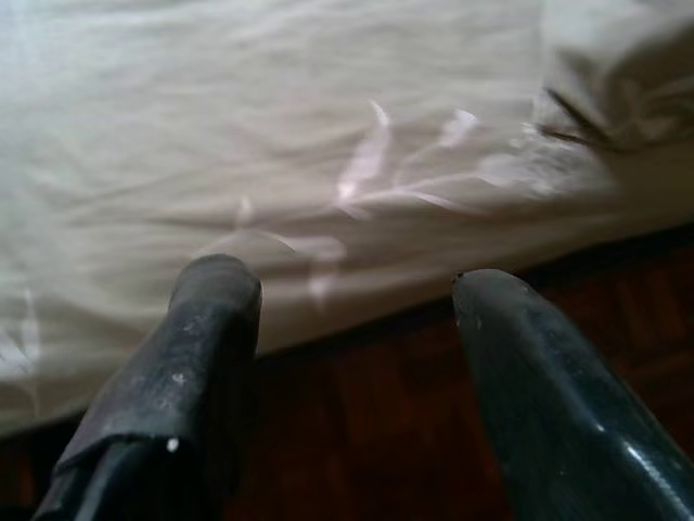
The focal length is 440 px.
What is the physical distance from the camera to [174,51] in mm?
276

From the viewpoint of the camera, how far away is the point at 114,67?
273 millimetres

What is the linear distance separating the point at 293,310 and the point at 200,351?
0.231 metres

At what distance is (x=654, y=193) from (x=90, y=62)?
39.9 cm

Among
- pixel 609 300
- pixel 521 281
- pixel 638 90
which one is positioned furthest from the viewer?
pixel 609 300

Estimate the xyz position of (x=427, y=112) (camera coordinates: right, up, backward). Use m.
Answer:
(0.051, 0.096, -0.279)

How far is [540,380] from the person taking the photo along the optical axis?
0.062 m

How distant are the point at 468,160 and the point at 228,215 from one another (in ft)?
0.521

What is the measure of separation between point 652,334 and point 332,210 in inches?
33.72

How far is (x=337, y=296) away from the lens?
0.959ft

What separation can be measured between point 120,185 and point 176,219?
0.041m

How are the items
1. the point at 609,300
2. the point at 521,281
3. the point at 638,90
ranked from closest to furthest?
the point at 521,281 < the point at 638,90 < the point at 609,300

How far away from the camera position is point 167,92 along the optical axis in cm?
27.3

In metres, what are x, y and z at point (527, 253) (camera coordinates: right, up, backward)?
(0.132, 0.005, -0.316)

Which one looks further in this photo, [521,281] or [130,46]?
[130,46]

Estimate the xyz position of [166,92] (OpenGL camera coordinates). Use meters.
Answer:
(-0.117, 0.107, -0.273)

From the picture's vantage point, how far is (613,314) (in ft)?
2.769

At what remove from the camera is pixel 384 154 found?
276 mm

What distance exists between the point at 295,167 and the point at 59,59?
0.167m

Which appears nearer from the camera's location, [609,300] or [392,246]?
[392,246]

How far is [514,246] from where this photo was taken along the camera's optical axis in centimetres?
30.9

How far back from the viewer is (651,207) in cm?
31.8
